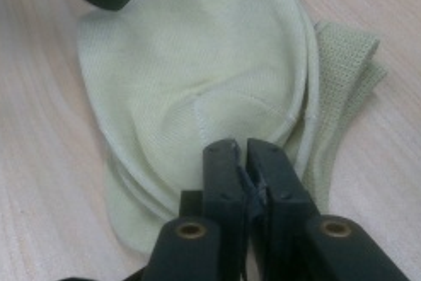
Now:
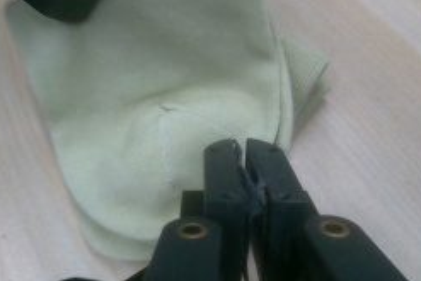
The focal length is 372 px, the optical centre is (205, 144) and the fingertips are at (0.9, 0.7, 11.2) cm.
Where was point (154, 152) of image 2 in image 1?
[191, 134]
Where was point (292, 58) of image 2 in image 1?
[337, 39]
